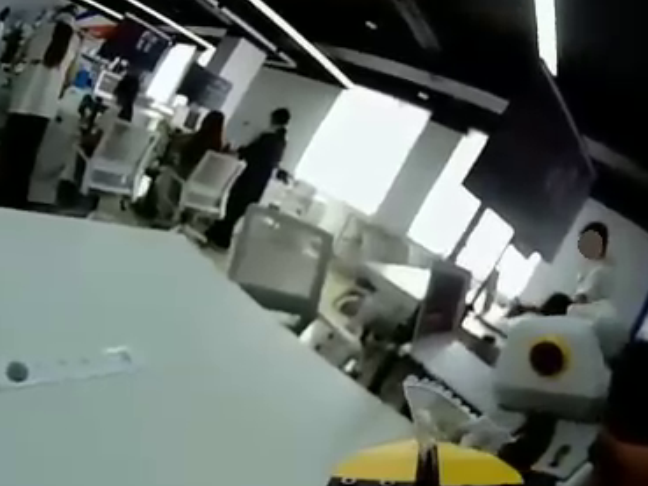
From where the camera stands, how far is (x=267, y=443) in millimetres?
526

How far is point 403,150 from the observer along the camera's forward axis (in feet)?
16.52

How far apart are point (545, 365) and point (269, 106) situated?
663.6cm

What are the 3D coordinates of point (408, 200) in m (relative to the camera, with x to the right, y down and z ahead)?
(1.116, -0.568, 4.886)

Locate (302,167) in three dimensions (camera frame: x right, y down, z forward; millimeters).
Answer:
(-360, -1164, 5750)

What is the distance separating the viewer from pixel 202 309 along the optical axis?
84.3 centimetres

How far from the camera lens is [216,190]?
3047 mm

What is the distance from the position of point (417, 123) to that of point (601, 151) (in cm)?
268.3

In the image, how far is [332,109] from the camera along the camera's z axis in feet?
18.68

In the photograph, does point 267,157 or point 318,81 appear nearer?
point 267,157

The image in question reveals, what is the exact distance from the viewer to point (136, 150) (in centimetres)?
235.7

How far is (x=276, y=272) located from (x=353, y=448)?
0.98 m

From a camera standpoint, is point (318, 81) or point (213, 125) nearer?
point (213, 125)

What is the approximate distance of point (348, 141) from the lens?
5459 millimetres

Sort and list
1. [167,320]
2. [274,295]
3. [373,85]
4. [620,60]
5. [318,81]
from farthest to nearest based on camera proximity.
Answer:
[318,81] → [373,85] → [620,60] → [274,295] → [167,320]

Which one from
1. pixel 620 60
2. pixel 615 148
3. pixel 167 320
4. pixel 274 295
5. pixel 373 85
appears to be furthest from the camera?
pixel 373 85

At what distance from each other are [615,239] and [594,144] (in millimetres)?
1323

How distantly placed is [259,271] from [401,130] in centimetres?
421.9

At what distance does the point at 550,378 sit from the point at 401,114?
5.41 meters

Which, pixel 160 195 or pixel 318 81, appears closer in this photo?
pixel 160 195

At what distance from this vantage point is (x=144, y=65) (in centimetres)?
271.0

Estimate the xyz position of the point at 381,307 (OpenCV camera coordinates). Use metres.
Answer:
(0.359, 0.408, 2.293)

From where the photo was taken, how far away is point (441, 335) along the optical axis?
3.269ft
